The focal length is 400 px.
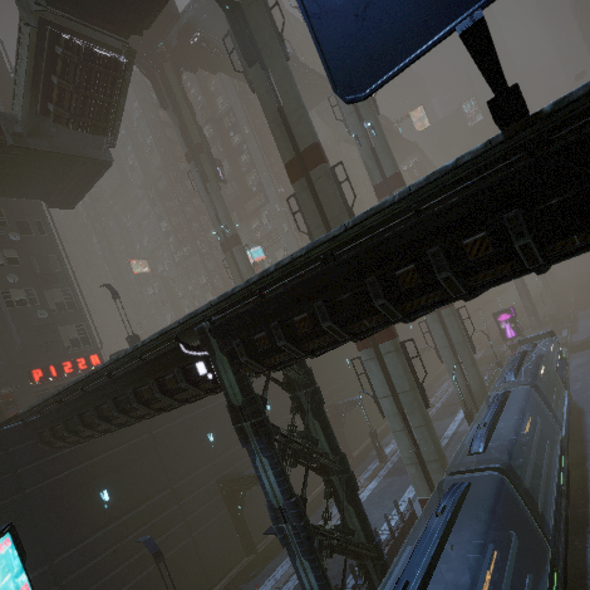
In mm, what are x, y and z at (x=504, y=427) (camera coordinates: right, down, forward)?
(9670, 6112, 17127)

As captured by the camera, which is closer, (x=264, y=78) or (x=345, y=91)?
(x=345, y=91)

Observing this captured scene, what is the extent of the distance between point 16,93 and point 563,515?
32412 mm

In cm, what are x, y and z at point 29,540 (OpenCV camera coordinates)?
(-1086, 1021, 1697)

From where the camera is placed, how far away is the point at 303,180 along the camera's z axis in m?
20.4

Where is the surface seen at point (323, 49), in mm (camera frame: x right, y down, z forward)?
(390, -2991, 5226)

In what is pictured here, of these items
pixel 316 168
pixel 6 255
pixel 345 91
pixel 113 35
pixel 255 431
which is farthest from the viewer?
pixel 6 255

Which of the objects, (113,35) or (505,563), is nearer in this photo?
(505,563)

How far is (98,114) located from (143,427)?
674 inches

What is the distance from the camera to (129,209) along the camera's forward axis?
7894 centimetres

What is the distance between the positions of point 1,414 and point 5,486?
1292 centimetres

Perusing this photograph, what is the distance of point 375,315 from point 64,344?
3076 centimetres

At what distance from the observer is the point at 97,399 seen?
47.9ft

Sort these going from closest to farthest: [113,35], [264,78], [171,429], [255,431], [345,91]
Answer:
[345,91] < [255,431] < [264,78] < [171,429] < [113,35]

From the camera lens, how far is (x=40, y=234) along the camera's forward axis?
113 feet

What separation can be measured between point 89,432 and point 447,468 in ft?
50.8

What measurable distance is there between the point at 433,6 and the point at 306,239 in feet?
194

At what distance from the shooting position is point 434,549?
830 centimetres

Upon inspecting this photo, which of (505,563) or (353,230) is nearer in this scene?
(353,230)

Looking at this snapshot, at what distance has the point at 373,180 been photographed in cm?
2930

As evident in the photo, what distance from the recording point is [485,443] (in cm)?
1280

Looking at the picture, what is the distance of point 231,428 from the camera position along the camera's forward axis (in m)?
26.1

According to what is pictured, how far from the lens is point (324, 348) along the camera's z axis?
9.53 metres
